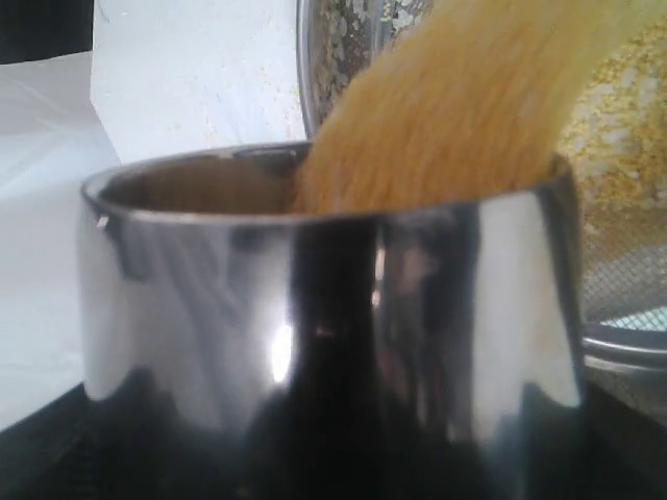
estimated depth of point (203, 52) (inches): 15.8
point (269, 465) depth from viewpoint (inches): 2.6
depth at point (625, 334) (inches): 6.1
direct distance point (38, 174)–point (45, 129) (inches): 2.5
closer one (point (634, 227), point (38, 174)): point (634, 227)
